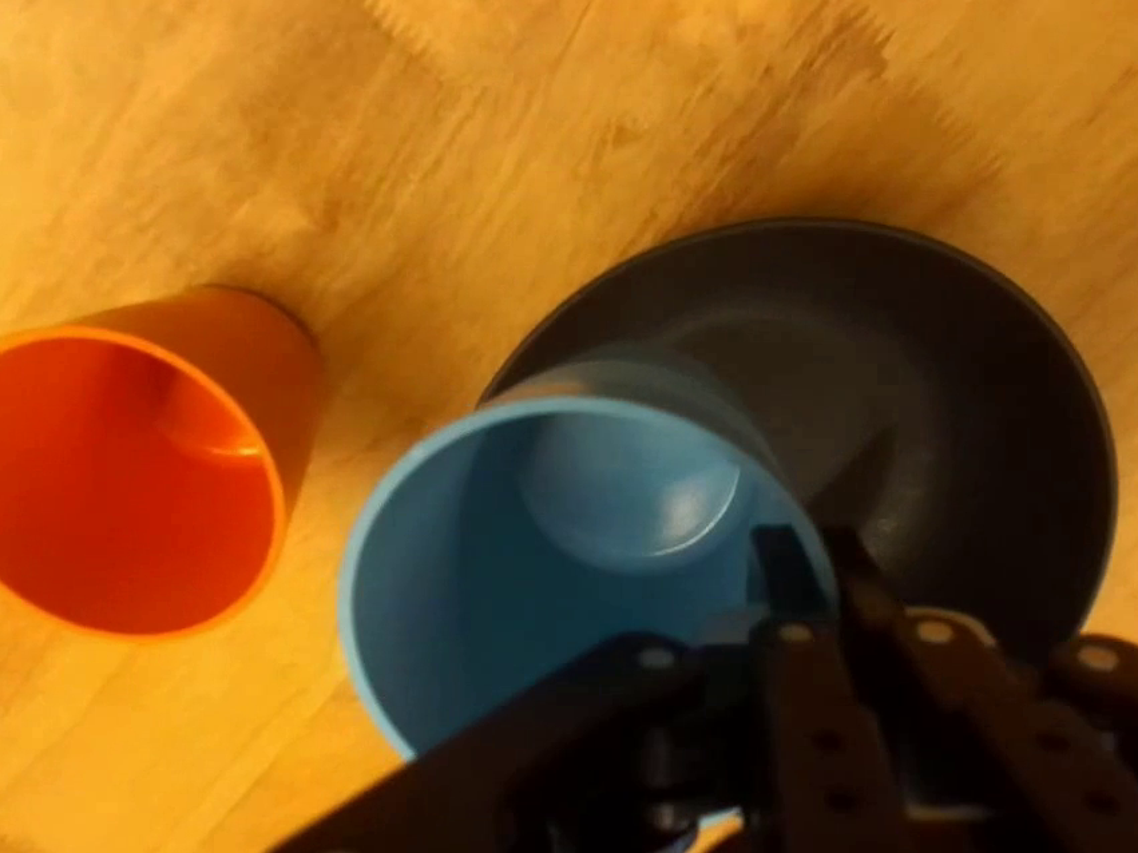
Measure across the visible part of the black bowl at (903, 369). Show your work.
Actual size ≈ 14.0 cm
Edges: (610, 270), (1114, 515)
Size in the image = √((1114 − 610)² + (515 − 270)²) = 560 px
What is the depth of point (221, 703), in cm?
34.2
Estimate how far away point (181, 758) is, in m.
0.351
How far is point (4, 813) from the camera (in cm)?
36.0
